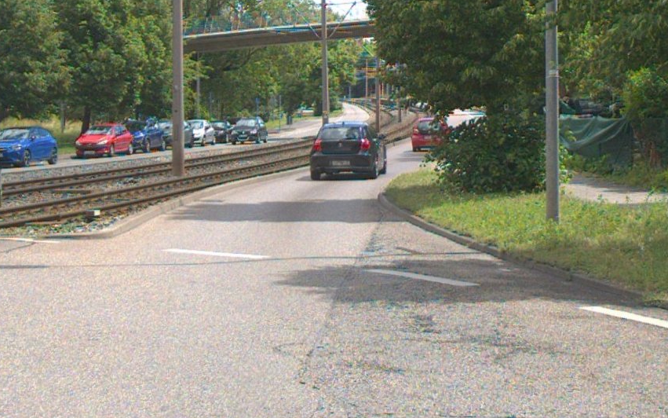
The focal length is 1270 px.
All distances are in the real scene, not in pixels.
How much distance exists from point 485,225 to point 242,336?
7.74 meters

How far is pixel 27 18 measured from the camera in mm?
54060

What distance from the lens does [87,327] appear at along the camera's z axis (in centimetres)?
943

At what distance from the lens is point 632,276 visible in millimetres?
11870

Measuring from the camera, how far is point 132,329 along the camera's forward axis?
30.9 ft

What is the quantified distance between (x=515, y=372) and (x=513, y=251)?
6690mm

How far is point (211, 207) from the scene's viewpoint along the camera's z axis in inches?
907

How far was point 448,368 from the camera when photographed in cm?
808

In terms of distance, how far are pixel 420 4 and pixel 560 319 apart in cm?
1183

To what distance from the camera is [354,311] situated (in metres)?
10.3

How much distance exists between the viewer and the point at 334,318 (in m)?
9.94

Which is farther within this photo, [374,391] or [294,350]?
[294,350]

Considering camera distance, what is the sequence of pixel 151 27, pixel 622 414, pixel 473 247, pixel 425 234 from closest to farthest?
pixel 622 414 → pixel 473 247 → pixel 425 234 → pixel 151 27

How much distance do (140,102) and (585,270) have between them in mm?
58097

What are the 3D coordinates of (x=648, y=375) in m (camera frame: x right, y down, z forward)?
(1.94, 0.97, 7.89)

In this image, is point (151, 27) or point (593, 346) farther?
point (151, 27)

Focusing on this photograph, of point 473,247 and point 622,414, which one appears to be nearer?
point 622,414

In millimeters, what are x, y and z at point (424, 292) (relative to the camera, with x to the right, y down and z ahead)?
(807, 707, 11372)

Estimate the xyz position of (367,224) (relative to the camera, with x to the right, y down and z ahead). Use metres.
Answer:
(0.51, 0.22, 19.28)

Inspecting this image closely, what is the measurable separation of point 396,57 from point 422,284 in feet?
37.2

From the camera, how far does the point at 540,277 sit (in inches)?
503

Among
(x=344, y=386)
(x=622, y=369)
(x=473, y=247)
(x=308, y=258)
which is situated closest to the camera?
(x=344, y=386)

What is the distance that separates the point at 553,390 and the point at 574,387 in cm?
36
